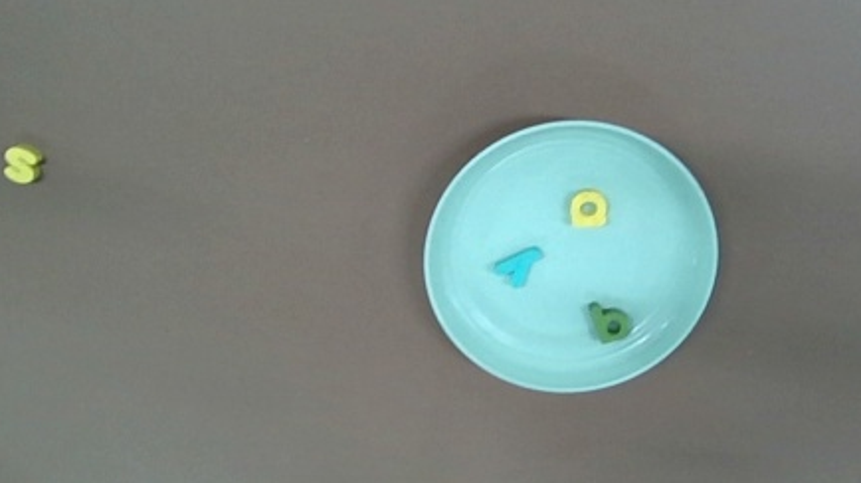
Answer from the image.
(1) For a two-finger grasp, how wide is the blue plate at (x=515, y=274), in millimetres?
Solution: About 198 millimetres.
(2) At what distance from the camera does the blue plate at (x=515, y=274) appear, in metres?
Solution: About 0.54 metres.
